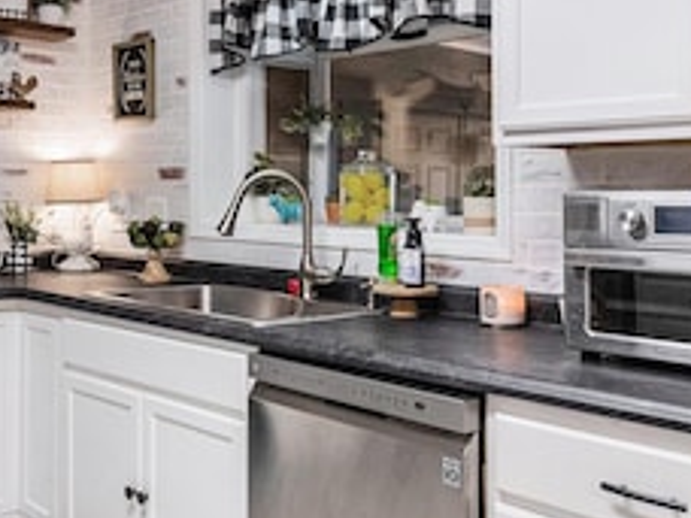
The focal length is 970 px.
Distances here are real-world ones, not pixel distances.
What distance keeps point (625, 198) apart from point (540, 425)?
1.57 feet

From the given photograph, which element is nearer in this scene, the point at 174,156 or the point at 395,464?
the point at 395,464

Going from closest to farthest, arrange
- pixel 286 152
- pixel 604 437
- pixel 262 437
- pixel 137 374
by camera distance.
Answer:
1. pixel 604 437
2. pixel 262 437
3. pixel 137 374
4. pixel 286 152

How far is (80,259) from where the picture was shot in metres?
3.88

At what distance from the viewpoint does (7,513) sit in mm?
3277

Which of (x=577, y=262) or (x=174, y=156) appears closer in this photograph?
(x=577, y=262)

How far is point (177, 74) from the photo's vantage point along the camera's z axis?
3721 mm

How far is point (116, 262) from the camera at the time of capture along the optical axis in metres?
3.98

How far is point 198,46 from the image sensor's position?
11.9 feet

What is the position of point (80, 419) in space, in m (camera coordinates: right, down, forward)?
(-0.83, 0.50, 2.97)

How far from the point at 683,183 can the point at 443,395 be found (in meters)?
0.81

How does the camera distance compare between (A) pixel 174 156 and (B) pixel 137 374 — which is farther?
(A) pixel 174 156

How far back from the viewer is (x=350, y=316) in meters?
2.69

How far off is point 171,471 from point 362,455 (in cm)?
77

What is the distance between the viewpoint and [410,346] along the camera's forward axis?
6.99 feet

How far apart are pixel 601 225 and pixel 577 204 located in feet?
0.22

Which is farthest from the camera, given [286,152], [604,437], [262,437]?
[286,152]

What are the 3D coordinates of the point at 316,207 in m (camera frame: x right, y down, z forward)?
(-0.11, -0.19, 3.41)

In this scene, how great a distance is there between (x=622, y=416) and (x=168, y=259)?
237 cm

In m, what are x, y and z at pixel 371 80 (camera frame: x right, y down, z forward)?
(0.08, -0.61, 3.29)

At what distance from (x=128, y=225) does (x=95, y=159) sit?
1.54 feet

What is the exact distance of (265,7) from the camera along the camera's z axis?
333cm

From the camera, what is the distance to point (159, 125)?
3.83 meters
